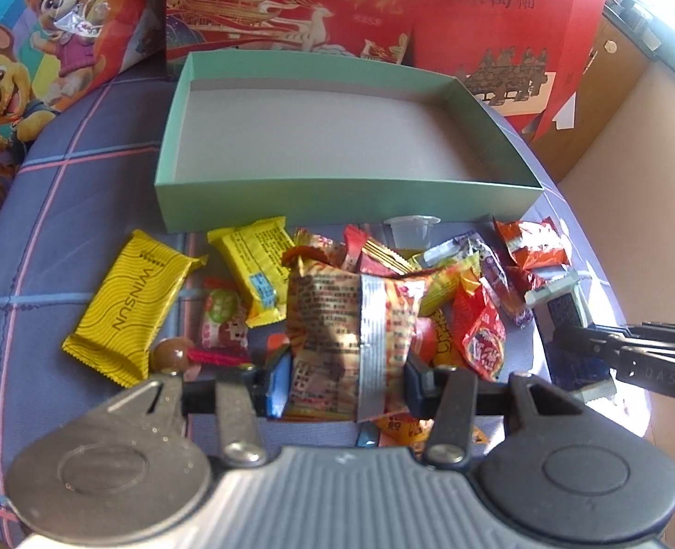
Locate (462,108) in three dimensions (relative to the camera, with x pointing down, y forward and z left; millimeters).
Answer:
(-238, 433, -180)

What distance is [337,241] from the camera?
0.293 meters

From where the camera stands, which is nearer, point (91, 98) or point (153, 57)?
point (91, 98)

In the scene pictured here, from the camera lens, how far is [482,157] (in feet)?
1.348

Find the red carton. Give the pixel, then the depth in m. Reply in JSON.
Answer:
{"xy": [512, 3], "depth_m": 0.410}

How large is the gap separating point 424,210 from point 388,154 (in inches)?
3.89

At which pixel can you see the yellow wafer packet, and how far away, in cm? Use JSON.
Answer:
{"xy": [131, 305], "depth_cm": 20.4}

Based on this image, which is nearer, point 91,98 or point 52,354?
point 52,354

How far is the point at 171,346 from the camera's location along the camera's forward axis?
20.5 centimetres

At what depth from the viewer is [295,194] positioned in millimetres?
256

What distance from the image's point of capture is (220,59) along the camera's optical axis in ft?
1.119

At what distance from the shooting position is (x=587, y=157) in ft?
3.668

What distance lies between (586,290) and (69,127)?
66.0cm

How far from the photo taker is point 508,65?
540 millimetres

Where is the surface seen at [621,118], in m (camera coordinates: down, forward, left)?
(-0.610, 0.902, -1.118)

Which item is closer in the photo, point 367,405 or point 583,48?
point 367,405

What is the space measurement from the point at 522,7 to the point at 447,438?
702mm

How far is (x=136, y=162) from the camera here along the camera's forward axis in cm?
29.0

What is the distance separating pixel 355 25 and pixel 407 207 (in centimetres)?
26.6
